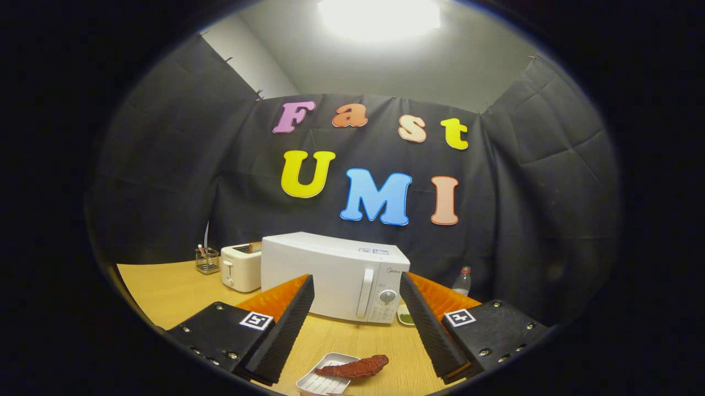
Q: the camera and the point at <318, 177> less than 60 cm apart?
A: no
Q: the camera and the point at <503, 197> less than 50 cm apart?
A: no
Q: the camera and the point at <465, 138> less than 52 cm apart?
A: no
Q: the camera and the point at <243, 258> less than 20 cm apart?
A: no
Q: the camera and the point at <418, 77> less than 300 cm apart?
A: yes
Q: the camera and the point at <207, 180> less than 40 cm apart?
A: no
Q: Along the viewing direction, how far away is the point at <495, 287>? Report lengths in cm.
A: 58.6
